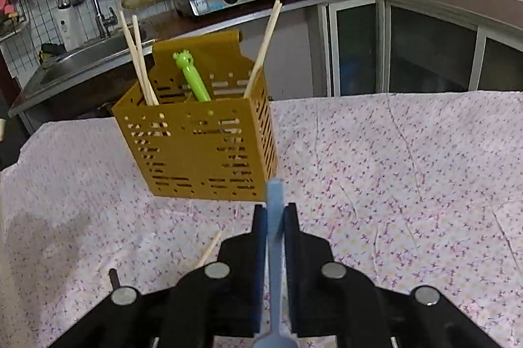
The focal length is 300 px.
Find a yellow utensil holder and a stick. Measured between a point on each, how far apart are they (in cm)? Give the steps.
Yellow utensil holder: pixel (213, 150), depth ≈ 29.5 cm
Stick: pixel (278, 6), depth ≈ 29.5 cm
Gap across the image ≈ 16.2 cm
Depth gap = 29.5 - 29.5 = 0.0 cm
Distance = √(gap across the image² + depth gap²) = √(16.2² + 0.0²) = 16.2 cm
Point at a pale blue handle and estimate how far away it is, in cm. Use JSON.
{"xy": [273, 205], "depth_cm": 12.1}
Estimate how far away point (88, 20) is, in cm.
118.5
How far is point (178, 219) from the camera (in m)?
0.32
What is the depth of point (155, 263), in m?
0.27
